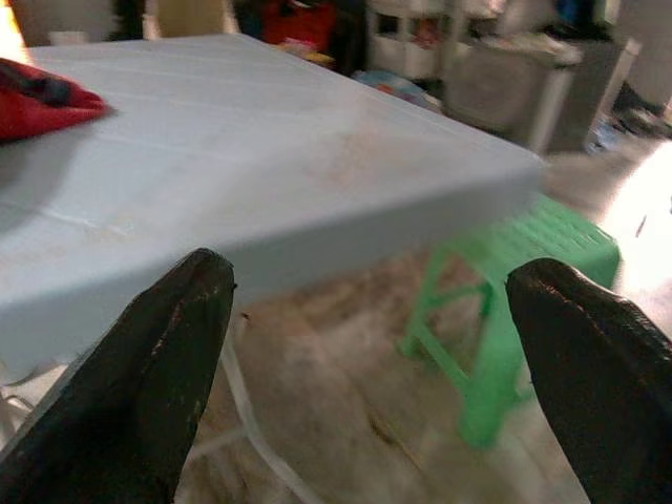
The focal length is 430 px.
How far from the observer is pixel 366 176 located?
0.28 meters

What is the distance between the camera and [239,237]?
0.707 ft

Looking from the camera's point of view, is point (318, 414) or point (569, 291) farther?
point (318, 414)

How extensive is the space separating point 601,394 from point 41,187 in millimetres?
311

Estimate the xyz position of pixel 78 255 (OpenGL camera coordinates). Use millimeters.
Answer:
(-123, -4, -201)

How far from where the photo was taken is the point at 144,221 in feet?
0.76

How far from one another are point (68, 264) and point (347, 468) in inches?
31.54

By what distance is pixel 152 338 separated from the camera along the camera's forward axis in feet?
0.22

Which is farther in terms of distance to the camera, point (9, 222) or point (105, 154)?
point (105, 154)

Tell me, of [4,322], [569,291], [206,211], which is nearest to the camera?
[569,291]

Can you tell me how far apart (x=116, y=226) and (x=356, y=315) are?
1024mm

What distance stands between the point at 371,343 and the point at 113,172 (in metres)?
0.92

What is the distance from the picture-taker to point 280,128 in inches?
14.92

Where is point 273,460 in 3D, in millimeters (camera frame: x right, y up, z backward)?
(-125, -416, -827)

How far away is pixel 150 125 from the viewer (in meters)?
0.38

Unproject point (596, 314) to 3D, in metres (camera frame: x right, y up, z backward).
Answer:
(0.045, -0.012, -0.073)

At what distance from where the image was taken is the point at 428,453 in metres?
0.88

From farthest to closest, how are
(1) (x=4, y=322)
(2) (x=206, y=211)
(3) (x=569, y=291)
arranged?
1. (2) (x=206, y=211)
2. (1) (x=4, y=322)
3. (3) (x=569, y=291)

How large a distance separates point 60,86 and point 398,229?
33.1cm

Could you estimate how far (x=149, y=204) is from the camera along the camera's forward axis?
0.25m

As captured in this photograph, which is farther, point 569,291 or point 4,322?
point 4,322

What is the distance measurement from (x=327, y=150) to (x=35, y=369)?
230 millimetres

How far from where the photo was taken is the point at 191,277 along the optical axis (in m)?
0.08
